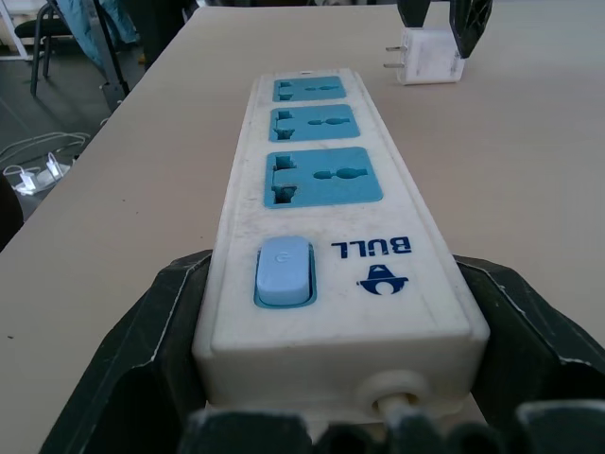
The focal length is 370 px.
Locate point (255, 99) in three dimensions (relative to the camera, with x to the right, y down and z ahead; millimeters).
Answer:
(-19, -57, 167)

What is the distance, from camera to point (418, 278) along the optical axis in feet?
0.246

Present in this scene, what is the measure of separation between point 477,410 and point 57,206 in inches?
7.63

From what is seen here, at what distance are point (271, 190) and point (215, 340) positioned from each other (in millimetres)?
50

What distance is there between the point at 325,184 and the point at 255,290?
0.142ft

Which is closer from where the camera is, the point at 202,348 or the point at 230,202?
the point at 202,348

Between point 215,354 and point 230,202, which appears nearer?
point 215,354

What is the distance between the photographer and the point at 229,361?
0.215 ft

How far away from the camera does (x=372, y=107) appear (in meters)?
0.155

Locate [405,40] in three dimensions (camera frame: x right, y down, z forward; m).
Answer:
(0.077, -0.135, 0.267)

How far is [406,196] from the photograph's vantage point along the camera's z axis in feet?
0.328

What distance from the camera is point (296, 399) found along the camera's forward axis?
2.72 inches

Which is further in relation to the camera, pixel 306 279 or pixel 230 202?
pixel 230 202

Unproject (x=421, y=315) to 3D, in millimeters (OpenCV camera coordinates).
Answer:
(23, 16, 68)

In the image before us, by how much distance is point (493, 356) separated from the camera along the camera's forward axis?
0.219 ft

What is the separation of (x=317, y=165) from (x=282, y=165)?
14 mm

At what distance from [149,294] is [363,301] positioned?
0.041m

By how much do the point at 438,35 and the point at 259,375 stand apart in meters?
0.272

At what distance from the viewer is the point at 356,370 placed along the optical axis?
6.8cm

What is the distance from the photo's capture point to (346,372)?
6.8 cm

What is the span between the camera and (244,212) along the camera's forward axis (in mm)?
98
